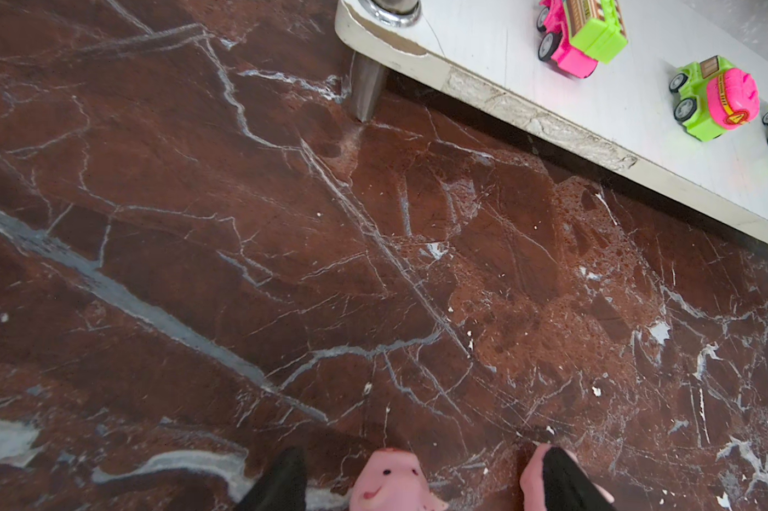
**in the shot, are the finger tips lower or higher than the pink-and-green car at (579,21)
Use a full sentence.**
The finger tips are lower in the shot.

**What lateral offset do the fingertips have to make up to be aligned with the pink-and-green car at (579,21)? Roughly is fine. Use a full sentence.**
Lining my fingers up with the pink-and-green car at (579,21) takes a sideways move of 7 cm to the right.

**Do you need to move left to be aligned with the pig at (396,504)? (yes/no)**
Yes.

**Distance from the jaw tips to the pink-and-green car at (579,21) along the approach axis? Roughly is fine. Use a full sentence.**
The forward distance from the fingertips along the gripper's axis to the pink-and-green car at (579,21) is 14 cm.

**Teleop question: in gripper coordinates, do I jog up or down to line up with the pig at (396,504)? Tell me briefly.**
It's down.

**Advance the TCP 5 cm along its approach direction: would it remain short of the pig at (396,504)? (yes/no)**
No.

